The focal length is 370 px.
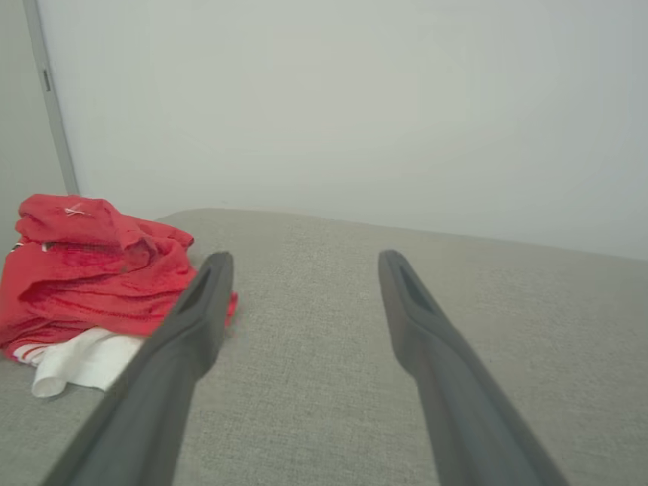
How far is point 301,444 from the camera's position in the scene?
0.224 meters

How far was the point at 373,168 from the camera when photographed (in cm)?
64.4

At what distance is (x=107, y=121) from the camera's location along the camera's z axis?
0.692 metres

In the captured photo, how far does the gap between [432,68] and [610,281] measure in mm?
381

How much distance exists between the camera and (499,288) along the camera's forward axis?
37.0 cm

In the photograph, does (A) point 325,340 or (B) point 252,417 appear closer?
(B) point 252,417

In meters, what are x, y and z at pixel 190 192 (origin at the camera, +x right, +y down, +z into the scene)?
(-0.266, -0.101, 0.729)

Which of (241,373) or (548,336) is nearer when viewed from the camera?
(241,373)

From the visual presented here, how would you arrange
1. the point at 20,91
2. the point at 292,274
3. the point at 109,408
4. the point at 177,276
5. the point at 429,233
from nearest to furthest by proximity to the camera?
the point at 109,408
the point at 177,276
the point at 292,274
the point at 429,233
the point at 20,91

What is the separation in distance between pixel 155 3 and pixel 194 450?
66.4 cm

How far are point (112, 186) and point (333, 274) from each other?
23.76 inches

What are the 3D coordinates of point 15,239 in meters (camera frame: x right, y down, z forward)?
(-0.560, -0.005, 0.646)

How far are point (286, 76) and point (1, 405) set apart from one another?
553mm

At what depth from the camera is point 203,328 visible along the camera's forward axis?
3.12 inches

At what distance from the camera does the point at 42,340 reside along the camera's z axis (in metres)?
0.268

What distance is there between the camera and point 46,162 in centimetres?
69.5

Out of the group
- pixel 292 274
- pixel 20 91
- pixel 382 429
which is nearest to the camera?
pixel 382 429

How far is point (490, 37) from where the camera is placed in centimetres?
53.1

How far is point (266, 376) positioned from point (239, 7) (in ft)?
1.854

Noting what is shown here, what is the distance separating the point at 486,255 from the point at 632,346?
0.167 metres

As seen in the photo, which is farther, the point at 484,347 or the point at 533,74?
the point at 533,74

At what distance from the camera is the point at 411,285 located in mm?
89

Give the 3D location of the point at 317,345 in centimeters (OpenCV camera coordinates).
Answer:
(-0.5, 8.1, 29.2)
